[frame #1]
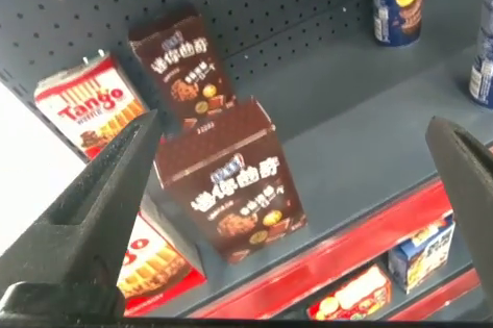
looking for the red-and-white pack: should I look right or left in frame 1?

left

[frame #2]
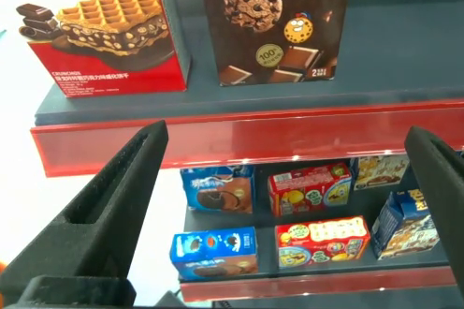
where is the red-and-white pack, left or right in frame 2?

right

